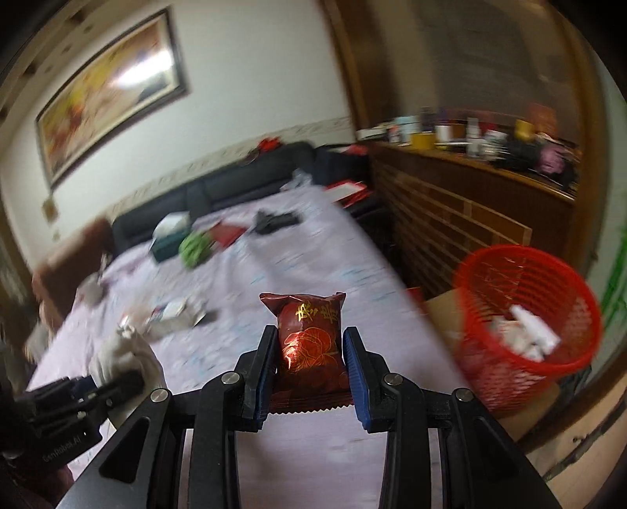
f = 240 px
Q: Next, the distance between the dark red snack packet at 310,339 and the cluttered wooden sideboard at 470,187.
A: 24.9 inches
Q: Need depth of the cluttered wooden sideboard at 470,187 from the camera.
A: 19.8 inches
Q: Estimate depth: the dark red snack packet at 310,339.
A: 4.1 inches
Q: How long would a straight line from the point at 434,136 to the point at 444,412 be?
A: 32.1 inches
